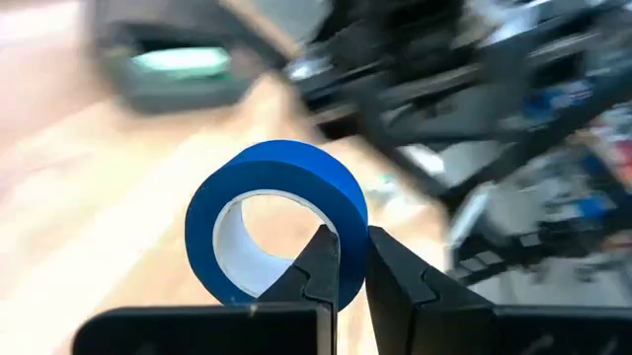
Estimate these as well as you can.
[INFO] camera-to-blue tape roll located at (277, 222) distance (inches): 15.8
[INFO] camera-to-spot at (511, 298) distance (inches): 96.6
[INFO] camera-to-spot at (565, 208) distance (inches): 156.1
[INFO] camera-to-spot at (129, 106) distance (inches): 14.2
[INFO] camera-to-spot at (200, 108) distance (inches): 17.2
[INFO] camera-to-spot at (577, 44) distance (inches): 6.8
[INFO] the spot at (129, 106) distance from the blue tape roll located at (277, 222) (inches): 8.6
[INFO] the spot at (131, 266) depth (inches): 10.8
